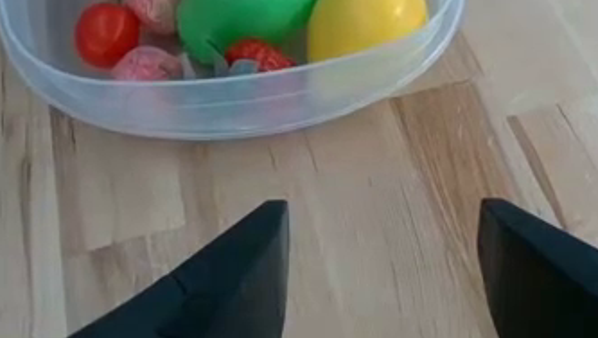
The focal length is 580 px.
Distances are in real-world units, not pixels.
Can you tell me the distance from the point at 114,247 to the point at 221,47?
0.081m

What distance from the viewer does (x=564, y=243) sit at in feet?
0.275

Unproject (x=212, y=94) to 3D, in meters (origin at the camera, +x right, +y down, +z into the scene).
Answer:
(-0.029, -0.026, 0.200)

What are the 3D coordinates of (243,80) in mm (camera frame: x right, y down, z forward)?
(-18, -30, 196)

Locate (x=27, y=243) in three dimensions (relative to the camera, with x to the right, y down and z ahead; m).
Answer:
(-0.094, 0.026, 0.212)

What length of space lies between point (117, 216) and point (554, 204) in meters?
0.161

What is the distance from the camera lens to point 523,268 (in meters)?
0.084

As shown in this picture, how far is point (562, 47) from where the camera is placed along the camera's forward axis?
245 mm

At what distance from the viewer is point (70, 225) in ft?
0.705

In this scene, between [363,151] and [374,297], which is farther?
[363,151]

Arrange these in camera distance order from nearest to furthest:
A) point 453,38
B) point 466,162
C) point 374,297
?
point 374,297 → point 466,162 → point 453,38

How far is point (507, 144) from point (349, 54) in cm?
7.7

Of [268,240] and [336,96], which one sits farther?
[336,96]

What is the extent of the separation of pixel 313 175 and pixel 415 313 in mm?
62

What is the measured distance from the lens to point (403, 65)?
20.8cm

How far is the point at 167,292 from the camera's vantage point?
7.2cm

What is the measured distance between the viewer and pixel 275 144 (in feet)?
0.745

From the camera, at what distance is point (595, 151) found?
223mm

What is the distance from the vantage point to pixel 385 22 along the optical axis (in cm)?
20.1

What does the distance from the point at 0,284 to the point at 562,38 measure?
24.1 cm

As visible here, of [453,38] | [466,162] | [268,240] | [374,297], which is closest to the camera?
[268,240]

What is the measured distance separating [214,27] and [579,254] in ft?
0.537

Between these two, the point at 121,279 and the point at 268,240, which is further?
the point at 121,279
